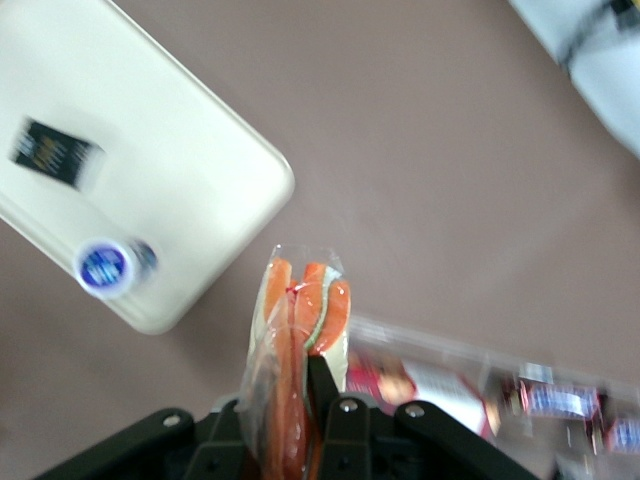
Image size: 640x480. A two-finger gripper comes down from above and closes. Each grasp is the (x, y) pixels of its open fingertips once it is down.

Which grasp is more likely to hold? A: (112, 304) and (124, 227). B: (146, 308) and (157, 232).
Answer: A

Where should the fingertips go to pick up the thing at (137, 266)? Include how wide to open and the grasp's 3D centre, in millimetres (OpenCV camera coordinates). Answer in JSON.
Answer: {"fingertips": [[109, 231], [125, 301]], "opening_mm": 76, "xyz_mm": [-217, 27, 401]}

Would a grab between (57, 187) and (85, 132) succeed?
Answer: Yes

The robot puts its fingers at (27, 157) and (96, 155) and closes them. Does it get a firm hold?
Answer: No

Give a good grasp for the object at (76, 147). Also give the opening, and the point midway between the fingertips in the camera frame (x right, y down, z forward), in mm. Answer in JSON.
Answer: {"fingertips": [[49, 186], [74, 126]], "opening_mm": 74, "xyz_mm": [-299, -96, 436]}

